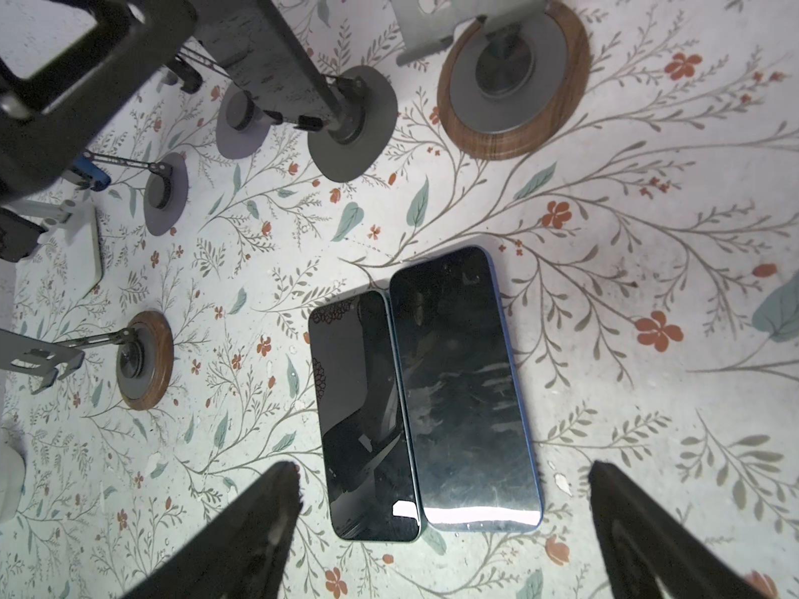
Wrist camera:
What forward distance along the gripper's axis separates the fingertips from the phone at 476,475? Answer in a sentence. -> The phone at 476,475 is 2.5 in ahead.
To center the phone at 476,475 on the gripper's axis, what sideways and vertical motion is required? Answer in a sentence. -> Go 0.7 in right and 3.2 in down.
